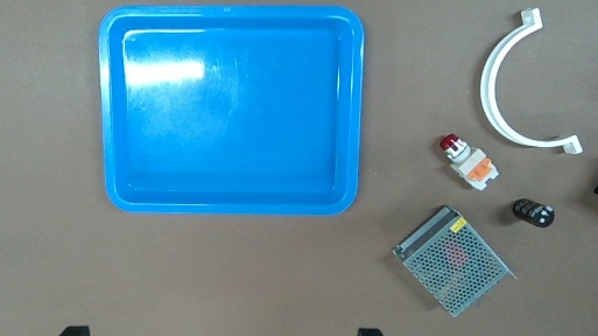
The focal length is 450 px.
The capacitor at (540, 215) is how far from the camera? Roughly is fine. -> Somewhere near 23 in.
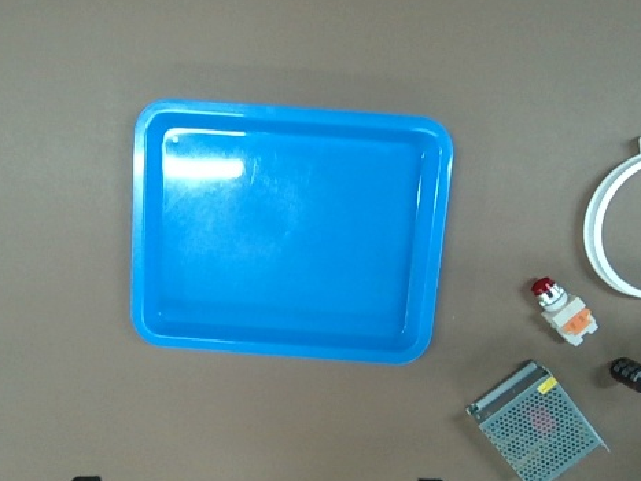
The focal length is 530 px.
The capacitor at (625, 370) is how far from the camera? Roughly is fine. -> Somewhere near 23 in.
